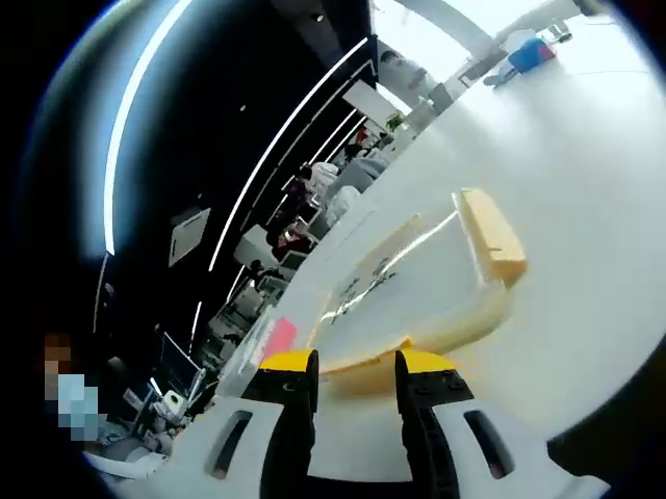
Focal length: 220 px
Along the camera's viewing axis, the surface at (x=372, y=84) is 4683 mm out.
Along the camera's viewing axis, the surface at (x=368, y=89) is 4718 mm out.
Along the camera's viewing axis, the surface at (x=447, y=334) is 129 mm out.
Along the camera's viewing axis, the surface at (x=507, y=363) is 88 mm out.
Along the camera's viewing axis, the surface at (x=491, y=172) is 227 mm out.
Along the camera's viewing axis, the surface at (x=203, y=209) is 3197 mm out.
